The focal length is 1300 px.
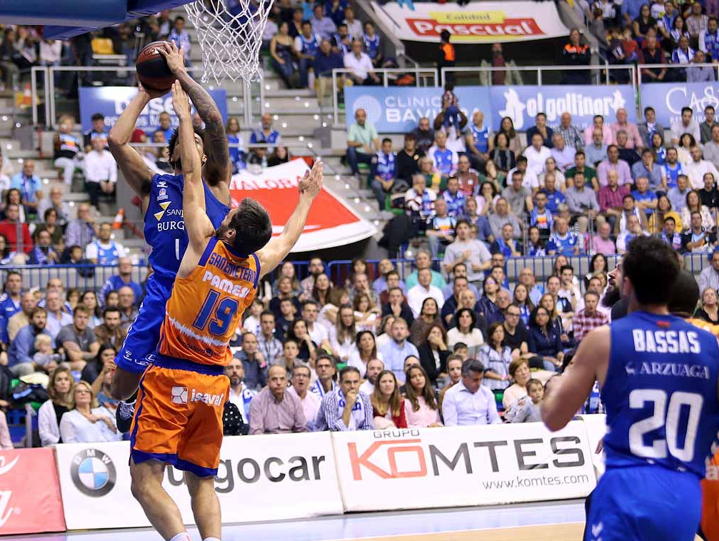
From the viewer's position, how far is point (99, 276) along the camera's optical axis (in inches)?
656

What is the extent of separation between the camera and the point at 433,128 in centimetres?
2154

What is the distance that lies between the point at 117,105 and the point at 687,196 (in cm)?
886

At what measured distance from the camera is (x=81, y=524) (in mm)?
12166

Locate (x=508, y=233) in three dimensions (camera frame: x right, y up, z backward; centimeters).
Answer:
(217, 55, -1893)

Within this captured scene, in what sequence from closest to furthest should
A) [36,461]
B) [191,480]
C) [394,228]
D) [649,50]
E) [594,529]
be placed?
[594,529] → [191,480] → [36,461] → [394,228] → [649,50]

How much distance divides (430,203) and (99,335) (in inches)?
261

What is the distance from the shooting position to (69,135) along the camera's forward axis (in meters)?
19.3

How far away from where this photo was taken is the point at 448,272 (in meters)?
17.9

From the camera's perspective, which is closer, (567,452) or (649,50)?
(567,452)

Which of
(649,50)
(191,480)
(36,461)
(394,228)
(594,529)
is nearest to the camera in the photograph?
(594,529)

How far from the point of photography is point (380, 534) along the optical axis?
11.1 m

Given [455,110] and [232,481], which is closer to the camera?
[232,481]

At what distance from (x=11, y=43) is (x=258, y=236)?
586 inches

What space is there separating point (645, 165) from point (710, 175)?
1154 millimetres

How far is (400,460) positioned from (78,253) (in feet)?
18.2

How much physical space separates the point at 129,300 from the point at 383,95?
7991 millimetres

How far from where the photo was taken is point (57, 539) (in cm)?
1153

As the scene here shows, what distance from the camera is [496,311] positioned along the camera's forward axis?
16859mm

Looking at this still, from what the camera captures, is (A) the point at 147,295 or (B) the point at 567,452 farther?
(B) the point at 567,452

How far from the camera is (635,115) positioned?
22922 mm

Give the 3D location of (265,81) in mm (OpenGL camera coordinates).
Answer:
(-1622, 3263, -22347)

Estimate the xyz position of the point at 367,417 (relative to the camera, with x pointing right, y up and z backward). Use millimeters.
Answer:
(84, -1567, -13861)
